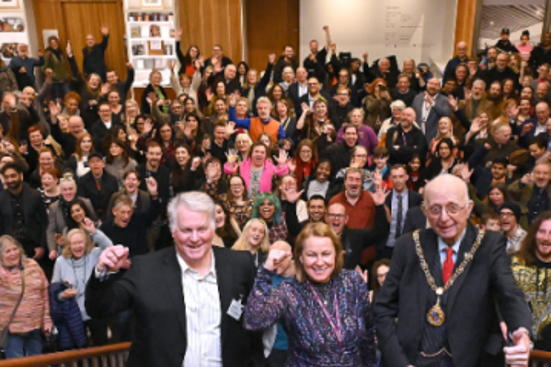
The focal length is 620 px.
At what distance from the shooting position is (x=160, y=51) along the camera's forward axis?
491 inches

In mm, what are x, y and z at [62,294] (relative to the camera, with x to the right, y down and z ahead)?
(-1582, 823, 4617)

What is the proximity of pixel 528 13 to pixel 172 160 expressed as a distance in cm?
853

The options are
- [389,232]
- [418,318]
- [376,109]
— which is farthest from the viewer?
[376,109]

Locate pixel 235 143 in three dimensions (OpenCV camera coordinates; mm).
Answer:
(-433, -434, 6761)

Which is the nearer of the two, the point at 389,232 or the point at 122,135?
the point at 389,232

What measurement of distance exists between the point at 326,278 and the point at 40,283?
292 centimetres

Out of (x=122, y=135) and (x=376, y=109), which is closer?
(x=122, y=135)

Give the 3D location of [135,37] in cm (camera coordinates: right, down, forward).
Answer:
(-276, -289, 1240)

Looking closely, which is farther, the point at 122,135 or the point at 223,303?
the point at 122,135

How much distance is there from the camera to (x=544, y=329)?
345cm

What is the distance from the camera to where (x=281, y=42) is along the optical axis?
13.2 meters

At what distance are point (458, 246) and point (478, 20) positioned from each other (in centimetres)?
1042

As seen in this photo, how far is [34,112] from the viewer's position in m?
8.09

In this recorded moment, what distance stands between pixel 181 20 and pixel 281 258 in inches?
424

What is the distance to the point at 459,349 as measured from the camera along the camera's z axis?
244cm

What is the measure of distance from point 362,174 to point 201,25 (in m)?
7.69

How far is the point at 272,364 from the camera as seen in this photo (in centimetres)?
445

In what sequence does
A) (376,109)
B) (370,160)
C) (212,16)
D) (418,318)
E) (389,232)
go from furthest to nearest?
(212,16), (376,109), (370,160), (389,232), (418,318)

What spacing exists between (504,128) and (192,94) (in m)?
5.03

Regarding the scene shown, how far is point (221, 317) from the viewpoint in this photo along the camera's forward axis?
2586 millimetres

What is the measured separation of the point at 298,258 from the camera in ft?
8.46

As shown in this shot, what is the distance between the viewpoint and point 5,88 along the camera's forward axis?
9932mm
